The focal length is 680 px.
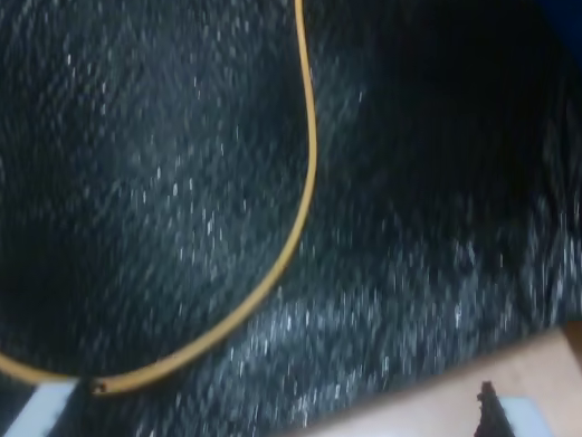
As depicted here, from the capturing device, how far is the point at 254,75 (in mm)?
527

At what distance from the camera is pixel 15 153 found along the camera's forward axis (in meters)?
0.50

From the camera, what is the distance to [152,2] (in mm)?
550

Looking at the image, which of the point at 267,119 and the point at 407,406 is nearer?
the point at 407,406

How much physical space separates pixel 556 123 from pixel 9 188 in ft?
1.31

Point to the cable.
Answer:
(309, 164)

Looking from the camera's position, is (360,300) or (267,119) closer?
(360,300)

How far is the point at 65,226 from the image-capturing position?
47.5 centimetres

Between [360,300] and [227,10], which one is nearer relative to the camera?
[360,300]

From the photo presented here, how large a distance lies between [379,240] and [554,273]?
0.378 ft

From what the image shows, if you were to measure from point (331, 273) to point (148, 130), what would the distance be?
176 mm

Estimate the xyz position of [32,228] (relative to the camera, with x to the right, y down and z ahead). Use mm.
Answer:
(-179, 7, 474)

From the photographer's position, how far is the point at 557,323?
1.443 ft

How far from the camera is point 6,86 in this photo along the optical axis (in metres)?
0.52

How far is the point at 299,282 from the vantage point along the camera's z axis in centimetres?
45.0

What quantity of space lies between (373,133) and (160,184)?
0.526 ft

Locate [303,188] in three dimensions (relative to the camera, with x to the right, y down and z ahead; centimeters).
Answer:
(0.9, -2.2, 48.6)

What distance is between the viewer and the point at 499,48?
538 mm
